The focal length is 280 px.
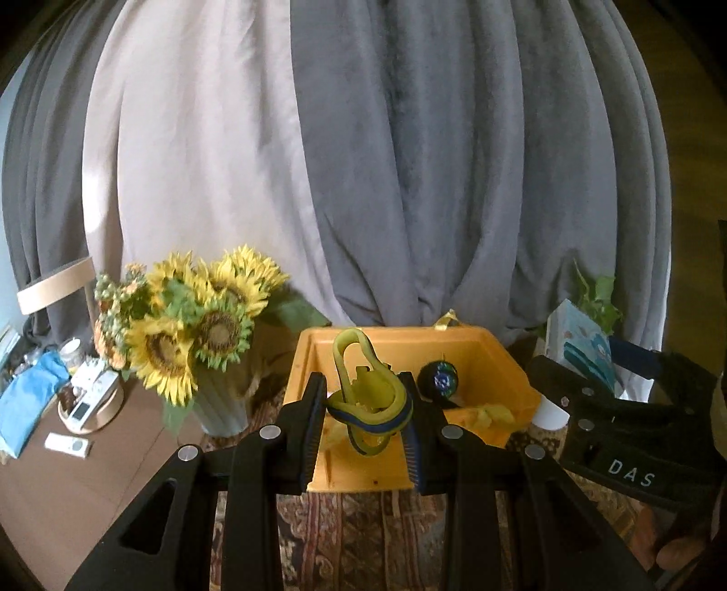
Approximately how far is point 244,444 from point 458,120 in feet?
1.527

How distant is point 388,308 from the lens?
46.2cm

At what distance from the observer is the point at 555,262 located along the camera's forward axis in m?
0.395

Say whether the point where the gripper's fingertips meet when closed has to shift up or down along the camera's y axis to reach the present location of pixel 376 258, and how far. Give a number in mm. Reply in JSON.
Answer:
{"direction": "up", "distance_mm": 110}

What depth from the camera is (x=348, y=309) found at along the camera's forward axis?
54.3cm

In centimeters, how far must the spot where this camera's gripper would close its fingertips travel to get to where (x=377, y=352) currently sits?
29.0

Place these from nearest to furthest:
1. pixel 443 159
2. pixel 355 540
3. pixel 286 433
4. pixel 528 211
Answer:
pixel 286 433, pixel 355 540, pixel 443 159, pixel 528 211

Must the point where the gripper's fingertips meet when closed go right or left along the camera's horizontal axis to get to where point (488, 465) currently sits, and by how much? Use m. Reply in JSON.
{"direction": "right", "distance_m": 0.033}

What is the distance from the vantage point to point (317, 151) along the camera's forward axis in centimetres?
38.3

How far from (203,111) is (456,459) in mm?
506

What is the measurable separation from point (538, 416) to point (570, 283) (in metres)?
0.250

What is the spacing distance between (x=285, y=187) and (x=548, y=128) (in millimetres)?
449

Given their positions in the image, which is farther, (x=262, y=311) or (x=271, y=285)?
(x=262, y=311)

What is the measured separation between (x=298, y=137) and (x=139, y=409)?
0.573 metres

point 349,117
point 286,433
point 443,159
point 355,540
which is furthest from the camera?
point 443,159

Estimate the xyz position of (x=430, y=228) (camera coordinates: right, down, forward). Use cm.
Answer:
(10.5, -12.0, 39.7)

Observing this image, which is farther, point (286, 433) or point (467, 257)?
point (467, 257)

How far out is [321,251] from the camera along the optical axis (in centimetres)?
49.2

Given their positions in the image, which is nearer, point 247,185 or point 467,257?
point 247,185

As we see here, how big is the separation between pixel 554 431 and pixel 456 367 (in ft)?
0.749

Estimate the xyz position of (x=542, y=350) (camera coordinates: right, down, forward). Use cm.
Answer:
(28.0, 6.3, 36.2)

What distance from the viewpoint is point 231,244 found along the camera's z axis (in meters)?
0.415

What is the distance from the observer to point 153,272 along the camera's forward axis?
0.276 m

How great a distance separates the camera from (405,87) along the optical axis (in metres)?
0.295

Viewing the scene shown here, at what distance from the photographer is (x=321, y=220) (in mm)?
464

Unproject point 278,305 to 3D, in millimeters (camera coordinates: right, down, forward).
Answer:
(-121, -5, 401)

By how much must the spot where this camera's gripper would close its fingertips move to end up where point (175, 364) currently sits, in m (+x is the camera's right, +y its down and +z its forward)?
(-0.186, 0.021, 0.102)
